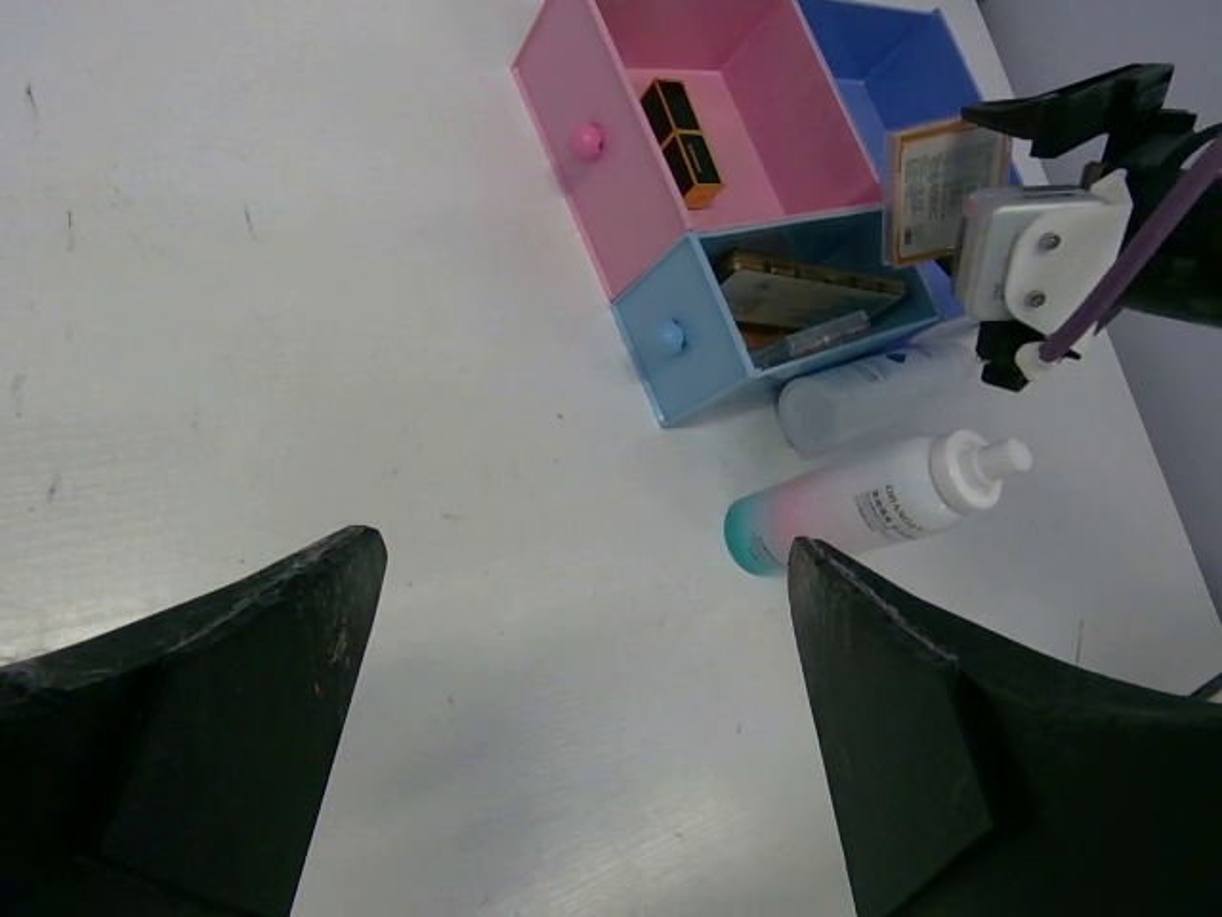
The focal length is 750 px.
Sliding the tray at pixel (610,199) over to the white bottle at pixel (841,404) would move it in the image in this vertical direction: down.
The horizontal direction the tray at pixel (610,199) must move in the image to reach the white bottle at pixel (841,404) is right.
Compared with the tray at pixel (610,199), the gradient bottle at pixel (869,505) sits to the right in the photo.
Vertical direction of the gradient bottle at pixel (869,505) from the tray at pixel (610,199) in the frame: down
